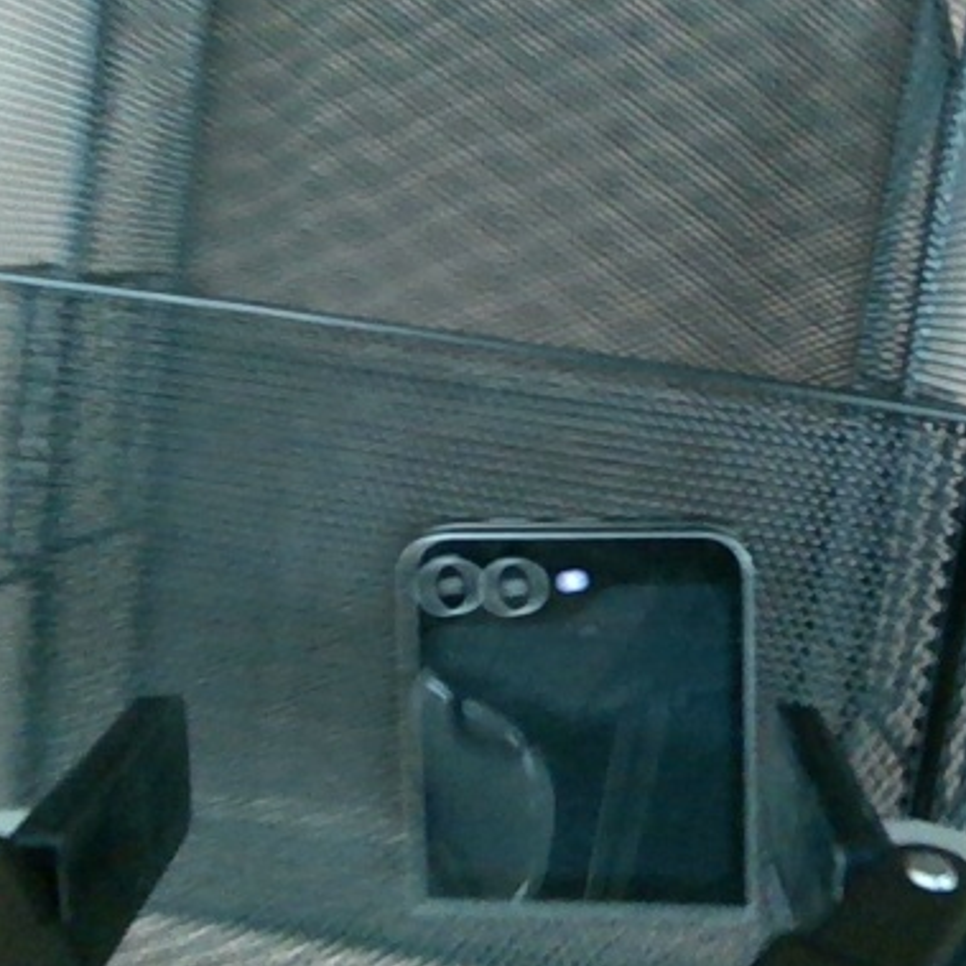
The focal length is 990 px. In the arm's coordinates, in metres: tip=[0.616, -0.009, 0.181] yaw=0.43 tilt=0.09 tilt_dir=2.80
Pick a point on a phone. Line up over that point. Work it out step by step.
Phone: pixel (577, 709)
Spot straight below the gripper: (511, 647)
Error right in the image ≈ 0.013 m
Error up in the image ≈ -0.014 m
Image right, in the arm's axes = (cos(yaw), sin(yaw)) = (cos(0.43), sin(0.43)) = (0.909, 0.417)
Image up, in the arm's axes = (-sin(yaw), cos(yaw)) = (-0.417, 0.909)
Move = error right × image right + error up × image up = 0.013 × (0.909, 0.417) + (-0.014) × (-0.417, 0.909) = (0.018, -0.007) m
Goal = tip + move = (0.616, -0.009) + (0.018, -0.007) = (0.634, -0.016) m
Distance to move = √(0.018² + (-0.007)²) = 0.019 m
Lined up to begin with (within 0.02 m)? 0.019 < 0.02, so yes
